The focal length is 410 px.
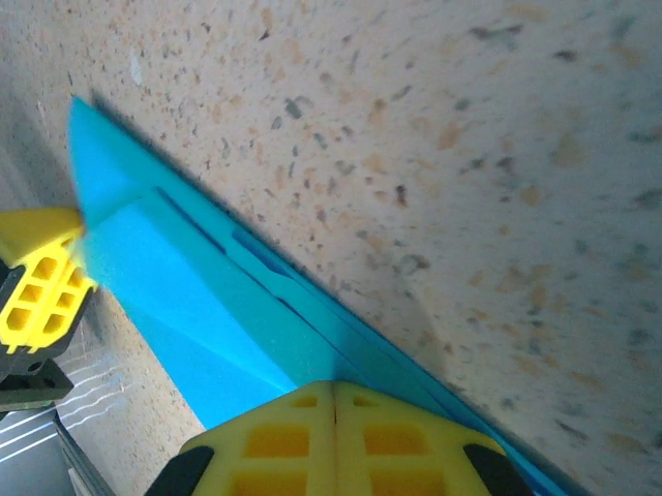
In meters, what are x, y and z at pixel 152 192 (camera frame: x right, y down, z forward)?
(-0.059, -0.020, 0.133)

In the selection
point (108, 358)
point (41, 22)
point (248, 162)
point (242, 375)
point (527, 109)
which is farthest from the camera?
point (108, 358)

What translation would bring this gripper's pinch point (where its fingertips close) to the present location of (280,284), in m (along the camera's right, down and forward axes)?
(-0.014, -0.027, 0.005)

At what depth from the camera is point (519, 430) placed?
64mm

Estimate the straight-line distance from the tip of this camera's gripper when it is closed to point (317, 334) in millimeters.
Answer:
16

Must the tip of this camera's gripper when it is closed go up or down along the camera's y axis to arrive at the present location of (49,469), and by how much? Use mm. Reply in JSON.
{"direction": "down", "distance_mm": 269}

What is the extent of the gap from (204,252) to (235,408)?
5.5cm

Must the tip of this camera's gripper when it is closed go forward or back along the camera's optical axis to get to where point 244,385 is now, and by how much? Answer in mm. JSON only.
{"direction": "forward", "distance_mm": 32}

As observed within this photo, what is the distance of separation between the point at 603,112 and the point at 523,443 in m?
0.050

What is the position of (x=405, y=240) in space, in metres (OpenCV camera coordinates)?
(0.013, -0.002, 0.070)

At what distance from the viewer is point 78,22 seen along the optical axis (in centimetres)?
14.3

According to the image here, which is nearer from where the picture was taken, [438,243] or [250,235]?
[438,243]

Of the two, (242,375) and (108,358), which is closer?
(242,375)

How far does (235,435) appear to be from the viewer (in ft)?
0.222

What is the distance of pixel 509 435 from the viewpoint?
65mm

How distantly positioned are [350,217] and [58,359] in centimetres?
42.1

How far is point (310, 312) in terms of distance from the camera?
0.305 ft

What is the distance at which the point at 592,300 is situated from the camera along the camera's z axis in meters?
0.052

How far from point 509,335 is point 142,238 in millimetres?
127

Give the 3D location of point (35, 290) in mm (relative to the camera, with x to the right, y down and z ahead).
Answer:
(-131, 17, 177)

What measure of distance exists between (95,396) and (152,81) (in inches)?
10.75

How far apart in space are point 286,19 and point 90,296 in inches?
7.30

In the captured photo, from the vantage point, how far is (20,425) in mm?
530

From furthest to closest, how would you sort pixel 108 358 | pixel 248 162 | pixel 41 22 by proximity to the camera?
1. pixel 108 358
2. pixel 41 22
3. pixel 248 162

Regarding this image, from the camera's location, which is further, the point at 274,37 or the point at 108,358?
the point at 108,358

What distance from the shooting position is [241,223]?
0.339 feet

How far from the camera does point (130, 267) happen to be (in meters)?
0.156
